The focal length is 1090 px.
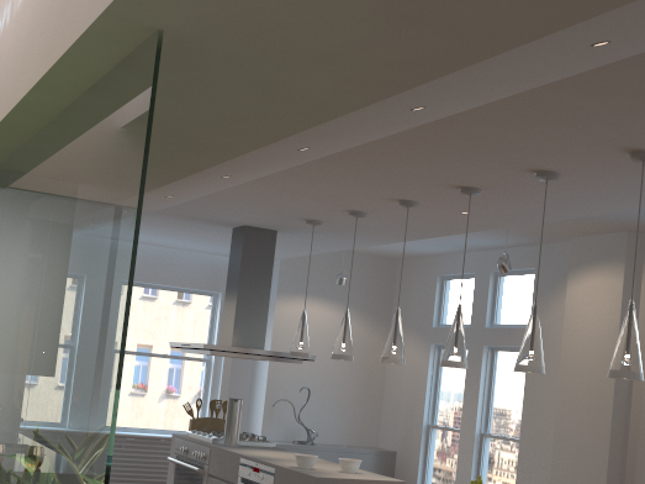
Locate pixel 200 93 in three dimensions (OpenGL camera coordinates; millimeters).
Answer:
(-378, 464, -3521)

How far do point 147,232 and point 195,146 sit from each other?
5.66 meters

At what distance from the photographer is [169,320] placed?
11.2 metres

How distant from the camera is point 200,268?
444 inches

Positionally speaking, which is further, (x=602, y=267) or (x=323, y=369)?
(x=323, y=369)

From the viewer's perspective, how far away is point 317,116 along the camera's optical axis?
3.64m

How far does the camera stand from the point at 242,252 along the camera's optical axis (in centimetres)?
863

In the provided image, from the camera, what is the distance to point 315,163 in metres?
5.82

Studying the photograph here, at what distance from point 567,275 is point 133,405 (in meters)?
4.72

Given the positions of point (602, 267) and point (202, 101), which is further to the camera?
point (602, 267)

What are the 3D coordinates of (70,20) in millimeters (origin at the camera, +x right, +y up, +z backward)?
(-706, 624, -3224)

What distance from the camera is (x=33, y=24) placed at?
12.8 ft

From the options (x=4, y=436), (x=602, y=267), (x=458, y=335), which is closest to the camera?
(x=4, y=436)

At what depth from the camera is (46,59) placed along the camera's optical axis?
354cm

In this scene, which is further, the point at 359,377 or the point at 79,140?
the point at 359,377

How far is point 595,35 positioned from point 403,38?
1.57ft

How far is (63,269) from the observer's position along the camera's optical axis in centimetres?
361

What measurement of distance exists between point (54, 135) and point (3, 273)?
0.96 m

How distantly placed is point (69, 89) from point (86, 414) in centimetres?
118

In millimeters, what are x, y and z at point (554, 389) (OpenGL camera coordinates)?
(1874, -1192, -8682)

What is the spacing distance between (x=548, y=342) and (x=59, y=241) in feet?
19.2

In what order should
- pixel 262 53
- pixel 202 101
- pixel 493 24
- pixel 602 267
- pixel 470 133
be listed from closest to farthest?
1. pixel 493 24
2. pixel 262 53
3. pixel 202 101
4. pixel 470 133
5. pixel 602 267

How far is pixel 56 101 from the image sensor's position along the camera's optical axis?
3899 mm
